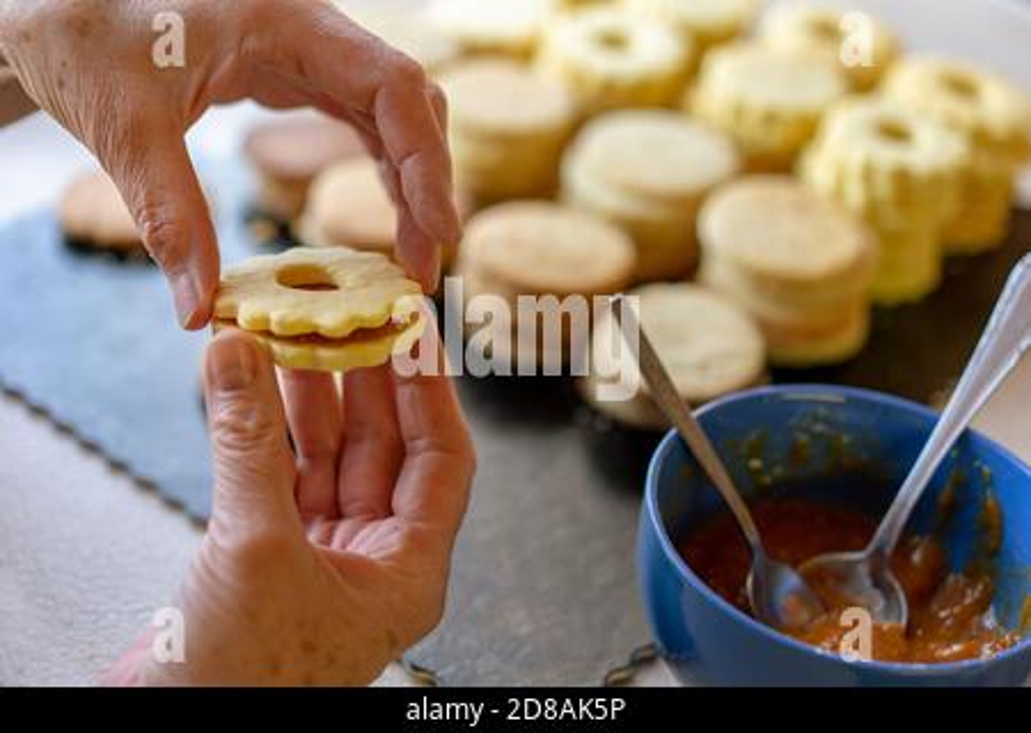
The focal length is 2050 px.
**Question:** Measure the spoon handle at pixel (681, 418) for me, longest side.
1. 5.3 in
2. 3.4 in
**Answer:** 2

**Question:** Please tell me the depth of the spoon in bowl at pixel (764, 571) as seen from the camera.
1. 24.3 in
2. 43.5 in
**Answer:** 1

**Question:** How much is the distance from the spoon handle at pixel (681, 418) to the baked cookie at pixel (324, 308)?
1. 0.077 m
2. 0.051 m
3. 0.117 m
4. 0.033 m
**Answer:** 3

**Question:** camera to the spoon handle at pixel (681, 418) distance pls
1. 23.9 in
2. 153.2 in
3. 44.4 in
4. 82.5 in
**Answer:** 1

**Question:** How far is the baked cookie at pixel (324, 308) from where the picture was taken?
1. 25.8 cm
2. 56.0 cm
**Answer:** 2

